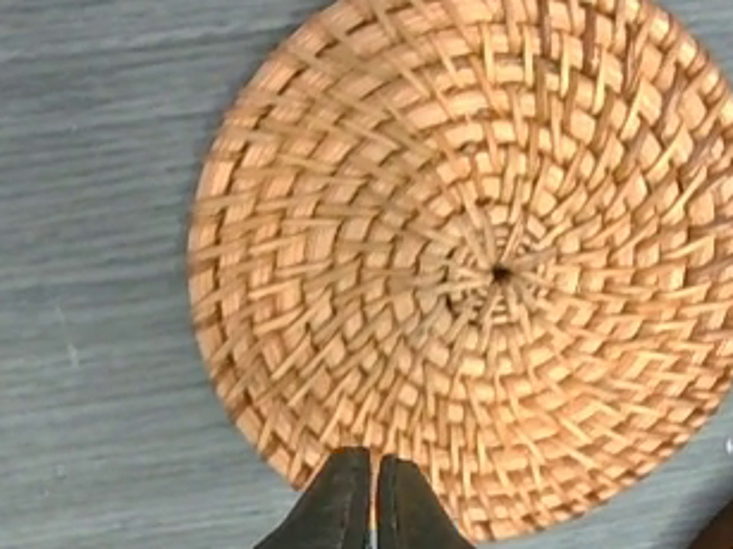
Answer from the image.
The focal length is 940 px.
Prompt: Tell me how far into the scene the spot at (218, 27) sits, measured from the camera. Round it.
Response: Approximately 6 in.

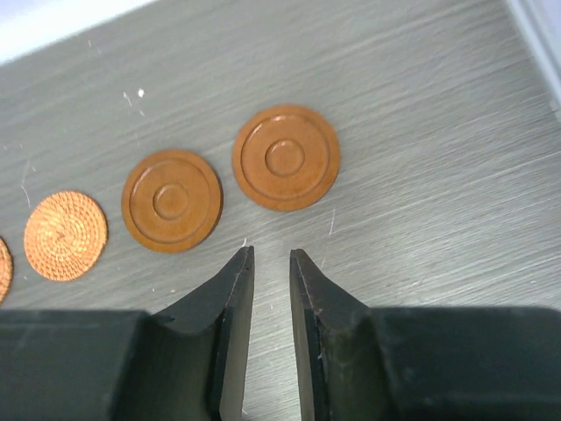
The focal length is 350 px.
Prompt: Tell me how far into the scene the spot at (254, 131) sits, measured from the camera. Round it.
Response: Approximately 14 in.

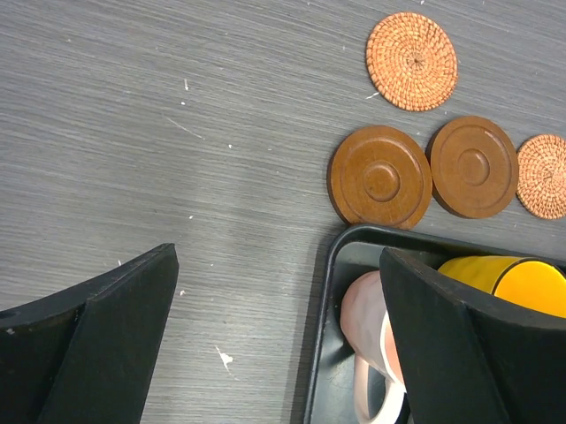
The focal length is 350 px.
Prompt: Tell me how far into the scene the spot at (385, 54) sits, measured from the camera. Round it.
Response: Approximately 14 in.

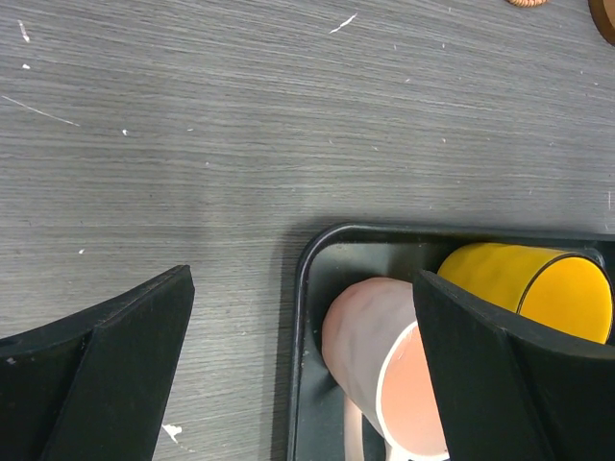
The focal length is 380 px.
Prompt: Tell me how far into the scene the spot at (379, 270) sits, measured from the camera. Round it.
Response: Approximately 11 in.

